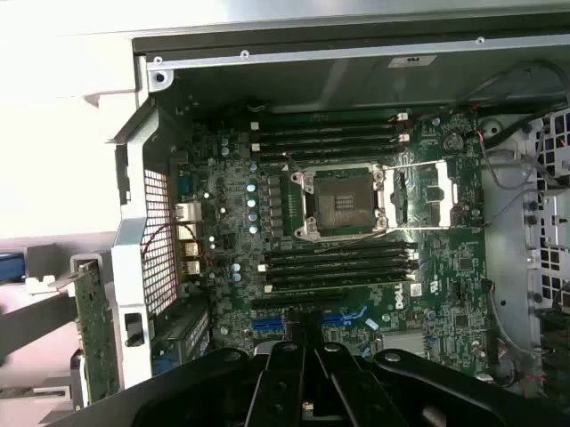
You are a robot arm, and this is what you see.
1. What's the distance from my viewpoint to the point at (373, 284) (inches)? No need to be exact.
14
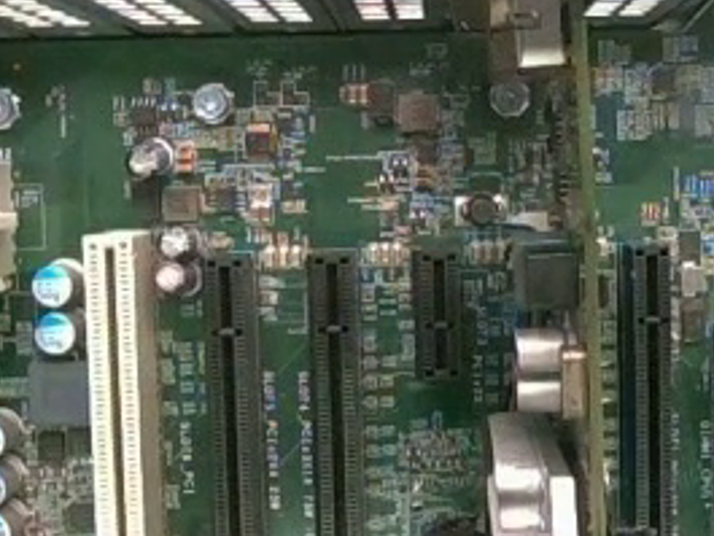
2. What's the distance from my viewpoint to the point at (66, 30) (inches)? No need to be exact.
8
